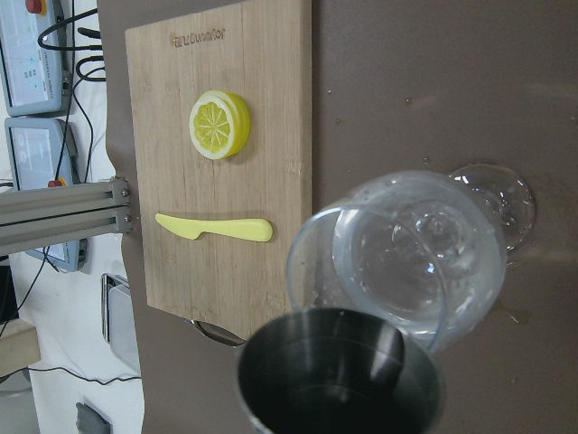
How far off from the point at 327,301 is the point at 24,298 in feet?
3.722

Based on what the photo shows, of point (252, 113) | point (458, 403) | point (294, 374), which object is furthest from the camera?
point (252, 113)

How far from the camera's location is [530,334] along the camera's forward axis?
0.979 feet

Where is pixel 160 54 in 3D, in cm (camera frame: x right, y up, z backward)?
(-13.7, 17.5, -44.5)

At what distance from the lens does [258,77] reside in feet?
1.236

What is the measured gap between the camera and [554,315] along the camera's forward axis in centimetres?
28.7

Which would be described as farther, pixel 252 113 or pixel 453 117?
pixel 252 113

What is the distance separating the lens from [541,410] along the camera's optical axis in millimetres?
303

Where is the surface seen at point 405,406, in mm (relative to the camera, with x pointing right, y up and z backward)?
(43, -69, -155)

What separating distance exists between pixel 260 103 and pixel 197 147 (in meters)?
0.078

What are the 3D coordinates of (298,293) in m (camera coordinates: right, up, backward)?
(0.004, -0.030, -0.173)

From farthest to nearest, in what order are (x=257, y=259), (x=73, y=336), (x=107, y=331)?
(x=73, y=336) → (x=107, y=331) → (x=257, y=259)

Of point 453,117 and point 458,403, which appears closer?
point 453,117

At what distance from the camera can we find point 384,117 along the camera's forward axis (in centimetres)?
33.3

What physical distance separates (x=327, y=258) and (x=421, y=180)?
52mm

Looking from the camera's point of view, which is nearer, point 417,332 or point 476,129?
point 417,332

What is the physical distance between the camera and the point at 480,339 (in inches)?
12.58

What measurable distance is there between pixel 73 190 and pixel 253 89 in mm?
254

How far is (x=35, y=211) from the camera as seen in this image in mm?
452

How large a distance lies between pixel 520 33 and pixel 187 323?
0.451 meters

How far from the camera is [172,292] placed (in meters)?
0.507

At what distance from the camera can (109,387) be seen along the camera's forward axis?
890mm

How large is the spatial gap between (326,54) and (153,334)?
16.79 inches
